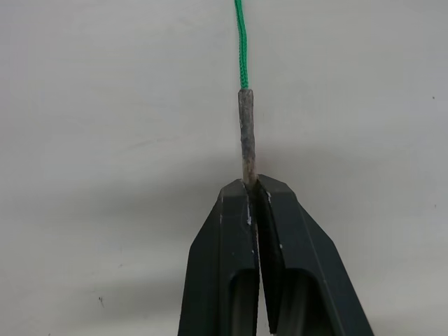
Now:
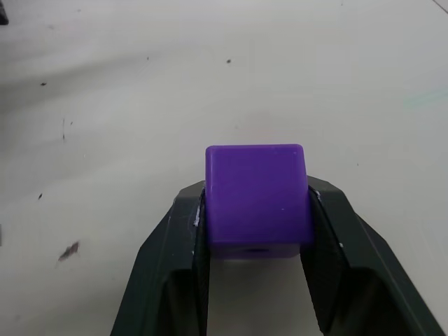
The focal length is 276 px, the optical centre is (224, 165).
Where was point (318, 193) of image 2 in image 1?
on the gripper
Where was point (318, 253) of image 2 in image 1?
on the gripper
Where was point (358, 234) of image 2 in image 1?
on the gripper
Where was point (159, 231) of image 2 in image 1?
on the gripper
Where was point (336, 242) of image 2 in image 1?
on the gripper
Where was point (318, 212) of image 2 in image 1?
on the gripper
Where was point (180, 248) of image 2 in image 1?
on the gripper
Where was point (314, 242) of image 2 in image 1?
on the gripper
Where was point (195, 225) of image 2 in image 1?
on the gripper
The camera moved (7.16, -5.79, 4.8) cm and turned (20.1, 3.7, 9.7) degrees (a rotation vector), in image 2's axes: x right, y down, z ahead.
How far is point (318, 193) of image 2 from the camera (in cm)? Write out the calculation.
Same point in image 1: it moves with the camera, so can't triangulate
Estimated depth ≈ 7.4 cm
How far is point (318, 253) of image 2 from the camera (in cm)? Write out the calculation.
Same point in image 1: it moves with the camera, so can't triangulate
Estimated depth ≈ 7.0 cm
